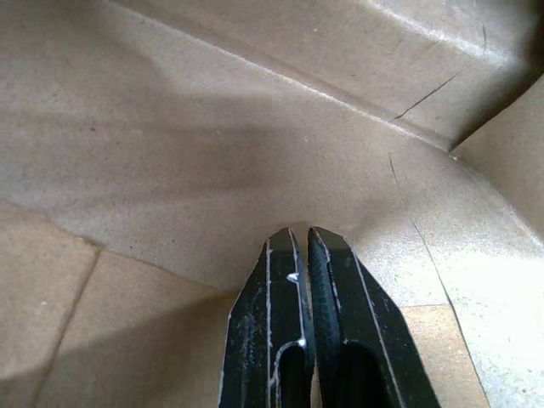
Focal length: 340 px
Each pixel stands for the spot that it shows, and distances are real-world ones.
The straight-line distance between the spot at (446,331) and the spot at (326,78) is 9.6 cm.
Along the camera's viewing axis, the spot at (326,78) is 12.6 cm out.
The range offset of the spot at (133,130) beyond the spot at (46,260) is 2.3 cm.
